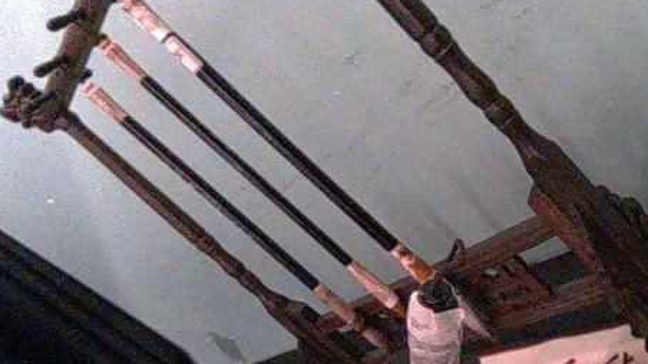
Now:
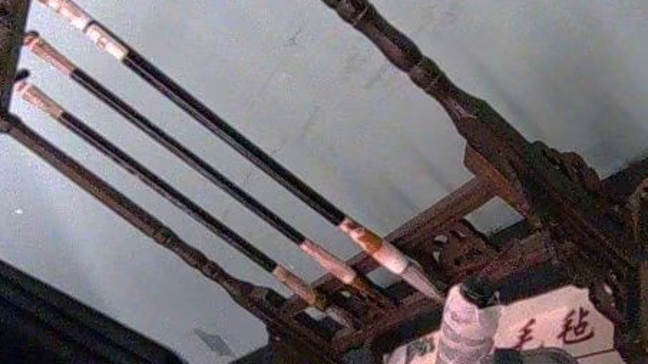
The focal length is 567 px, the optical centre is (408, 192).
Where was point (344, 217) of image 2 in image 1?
[396, 243]
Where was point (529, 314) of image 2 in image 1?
[569, 353]
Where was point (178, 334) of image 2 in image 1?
[193, 335]
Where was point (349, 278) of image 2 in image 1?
[391, 303]
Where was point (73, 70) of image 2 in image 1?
[144, 77]
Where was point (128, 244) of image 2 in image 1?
[155, 242]
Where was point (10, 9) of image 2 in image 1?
[90, 13]
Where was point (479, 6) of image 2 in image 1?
[544, 43]
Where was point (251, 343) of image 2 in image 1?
[266, 350]
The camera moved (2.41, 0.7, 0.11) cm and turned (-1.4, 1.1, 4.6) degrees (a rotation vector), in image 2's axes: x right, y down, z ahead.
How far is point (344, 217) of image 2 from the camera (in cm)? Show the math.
Same point in image 1: (396, 243)
Lens distortion: small
With the camera's turn undone = (396, 243) rotated by (1.4, -1.1, -4.6) degrees = (389, 230)
Parallax in x = 389 − 344 = 45 px
Pixels from centre = 389 − 408 = -19 px
Depth = (focal length × move right − pixels from centre × move ahead) / parallax = (567 × 2.41 − (-19) × 0.11) / 45 = (1366.47 − (-2.09)) / 45 = 1368.56 / 45 = 30.4 cm
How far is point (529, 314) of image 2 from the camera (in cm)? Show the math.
Same point in image 1: (569, 353)
Lens distortion: small
With the camera's turn undone = (569, 353) rotated by (1.4, -1.1, -4.6) degrees = (568, 325)
Parallax in x = 568 − 529 = 39 px
Pixels from centre = 568 − 408 = 160 px
Depth = (focal length × move right − pixels from centre × move ahead) / parallax = (567 × 2.41 − 160 × 0.11) / 39 = (1366.47 − 17.6) / 39 = 1348.87 / 39 = 34.6 cm
